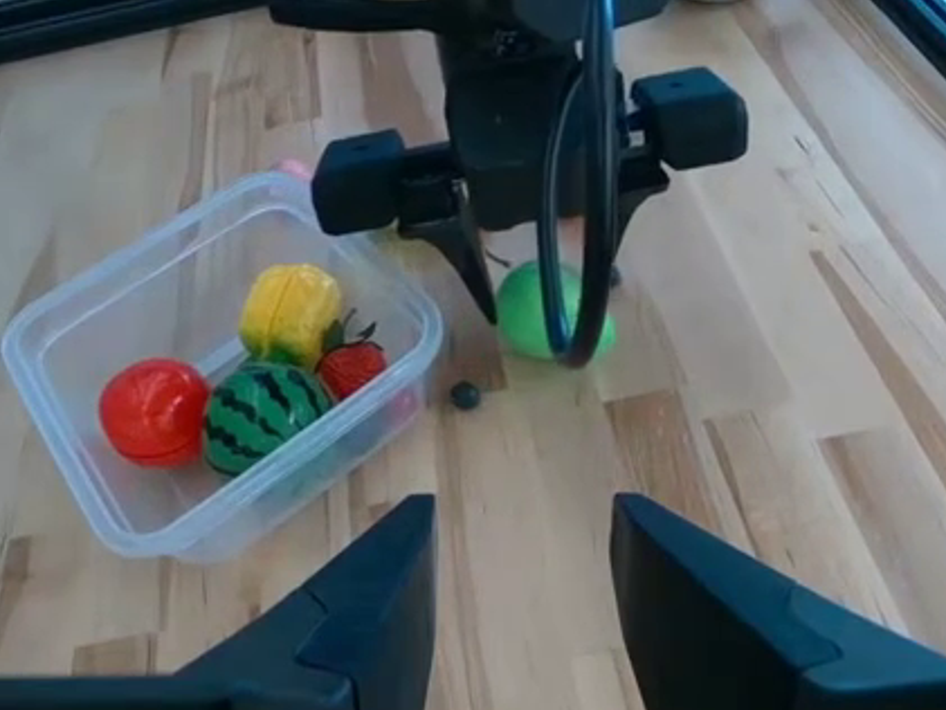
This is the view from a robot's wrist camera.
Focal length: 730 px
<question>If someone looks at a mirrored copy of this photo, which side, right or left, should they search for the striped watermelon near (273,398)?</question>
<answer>Right.</answer>
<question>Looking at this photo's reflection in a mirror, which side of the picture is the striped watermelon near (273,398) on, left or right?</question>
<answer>Right.</answer>
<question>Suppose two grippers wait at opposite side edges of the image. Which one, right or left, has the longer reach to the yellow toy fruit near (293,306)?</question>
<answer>Right.</answer>
